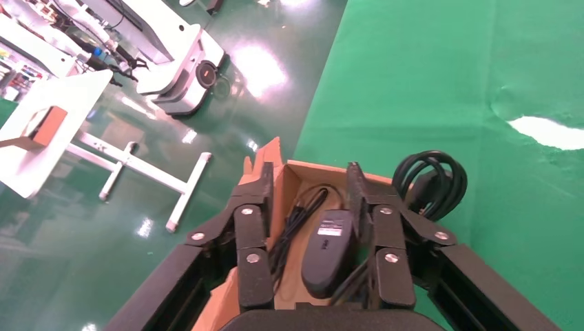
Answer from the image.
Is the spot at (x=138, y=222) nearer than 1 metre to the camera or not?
no

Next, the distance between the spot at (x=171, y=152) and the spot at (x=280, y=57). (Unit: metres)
Somewhere around 0.989 metres.

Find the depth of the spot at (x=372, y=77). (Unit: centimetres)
Approximately 45.8 centimetres.

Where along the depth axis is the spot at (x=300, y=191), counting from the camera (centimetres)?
It's 42.5 centimetres away.

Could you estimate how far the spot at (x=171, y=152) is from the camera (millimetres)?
Its depth is about 2084 millimetres.

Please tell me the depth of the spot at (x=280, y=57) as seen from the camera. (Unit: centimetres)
The depth is 199.2 centimetres.

